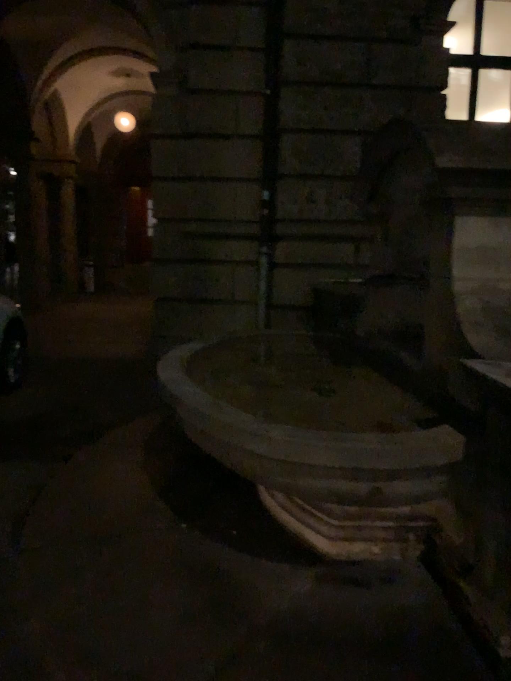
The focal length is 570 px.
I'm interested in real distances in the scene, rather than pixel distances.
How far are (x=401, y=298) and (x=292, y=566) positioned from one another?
1796mm

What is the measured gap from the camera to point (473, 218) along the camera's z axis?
2701 mm

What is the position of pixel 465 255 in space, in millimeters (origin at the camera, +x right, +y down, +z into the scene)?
(1017, -374, 2748)

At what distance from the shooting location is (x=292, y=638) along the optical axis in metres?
2.19

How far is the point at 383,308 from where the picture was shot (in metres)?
4.03

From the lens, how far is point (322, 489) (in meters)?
2.24

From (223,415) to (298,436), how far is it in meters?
0.39

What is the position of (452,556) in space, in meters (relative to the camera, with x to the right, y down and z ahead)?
(0.92, 1.04, 2.66)

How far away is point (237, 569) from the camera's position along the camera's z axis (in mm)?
2637

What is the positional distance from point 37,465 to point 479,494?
278 cm

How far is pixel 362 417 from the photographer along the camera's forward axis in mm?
4191

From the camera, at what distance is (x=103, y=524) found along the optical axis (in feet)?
9.88

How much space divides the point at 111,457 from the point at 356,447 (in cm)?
238

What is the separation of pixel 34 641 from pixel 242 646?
772 millimetres

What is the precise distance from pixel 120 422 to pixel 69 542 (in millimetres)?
1976

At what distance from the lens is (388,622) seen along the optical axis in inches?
90.0

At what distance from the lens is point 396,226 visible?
3797 mm

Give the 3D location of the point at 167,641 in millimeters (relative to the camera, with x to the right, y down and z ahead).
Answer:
(-329, 1168, 2164)
